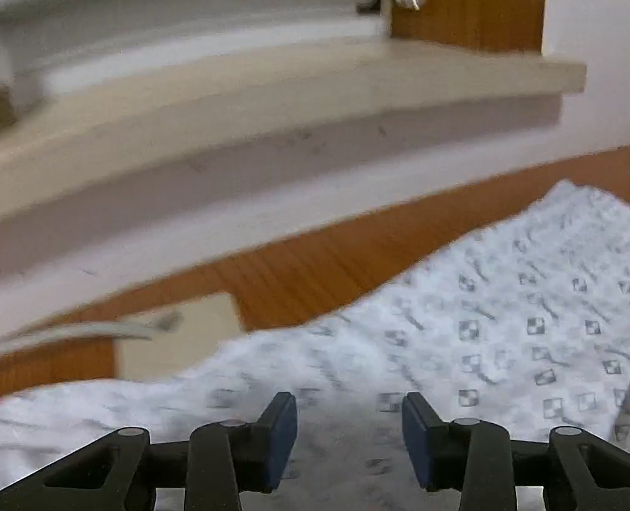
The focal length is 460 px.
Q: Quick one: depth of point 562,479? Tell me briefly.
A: Around 6.9 centimeters.
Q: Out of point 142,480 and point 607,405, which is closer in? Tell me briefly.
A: Should be point 142,480.
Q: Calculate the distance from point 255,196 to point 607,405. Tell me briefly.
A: About 22.7 centimeters.
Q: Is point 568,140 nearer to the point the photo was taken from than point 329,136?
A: No
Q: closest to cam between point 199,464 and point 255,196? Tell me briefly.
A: Closer: point 199,464
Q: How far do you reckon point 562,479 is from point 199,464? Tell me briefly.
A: Close to 6.9 centimeters.
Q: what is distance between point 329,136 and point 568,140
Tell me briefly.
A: 28.8 centimeters or so.
